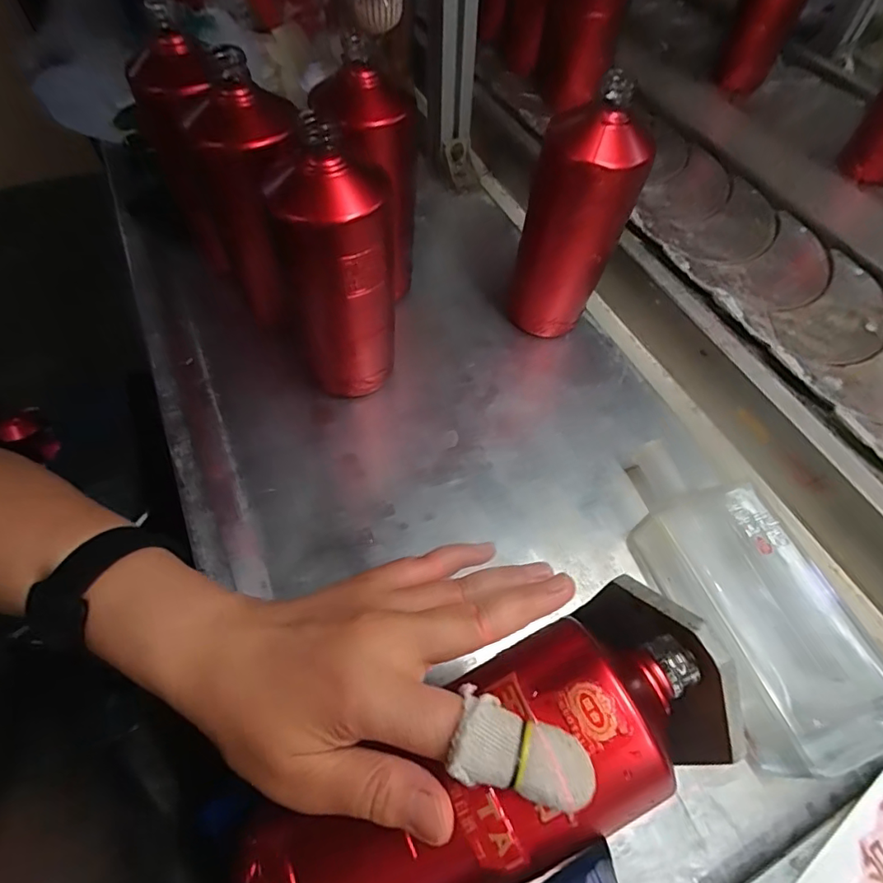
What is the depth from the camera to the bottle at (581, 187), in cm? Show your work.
Opposite edges: (628, 79), (518, 328)
Real span across the line of sight ≈ 23.7 cm
Apparent span = sqrt((628 - 518)^2 + (328 - 79)^2) = 272 px
Focal length ≈ 500 px
Depth = focal length * real span / apparent span = 500 * 23.7 / 272 = 43.6 cm
